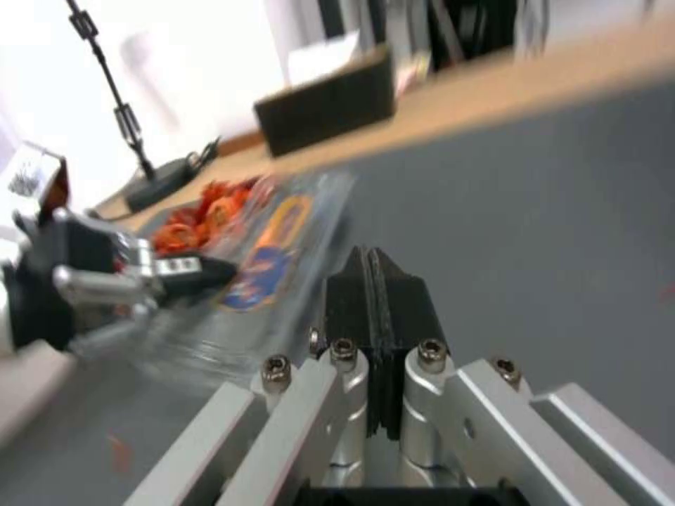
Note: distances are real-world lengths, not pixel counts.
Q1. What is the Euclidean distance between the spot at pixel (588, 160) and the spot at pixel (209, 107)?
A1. Between the spot at pixel (588, 160) and the spot at pixel (209, 107), the distance is 708 mm.

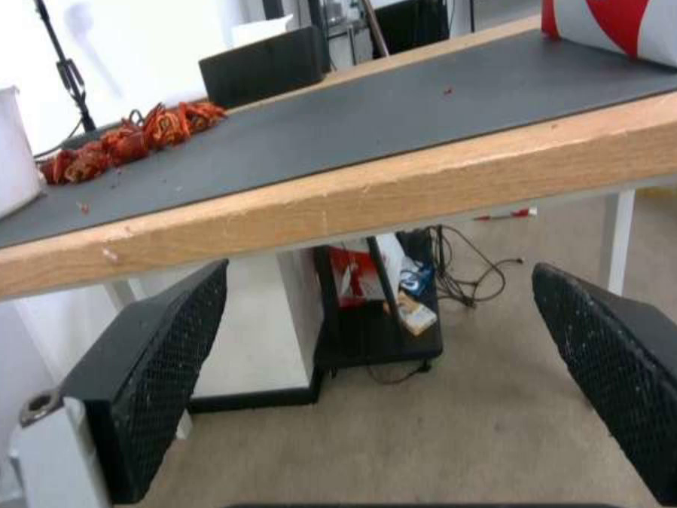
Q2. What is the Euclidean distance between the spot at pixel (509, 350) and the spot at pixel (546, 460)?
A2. Between the spot at pixel (509, 350) and the spot at pixel (546, 460), the distance is 321 mm.

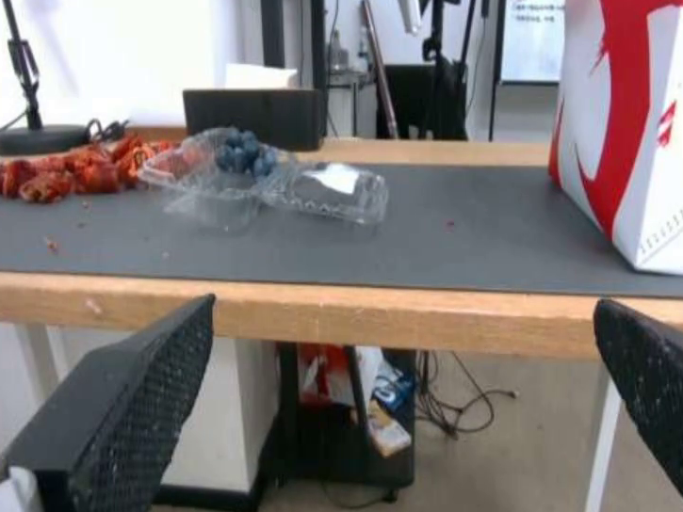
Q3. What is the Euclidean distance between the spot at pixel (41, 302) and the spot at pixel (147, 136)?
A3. Between the spot at pixel (41, 302) and the spot at pixel (147, 136), the distance is 665 mm.

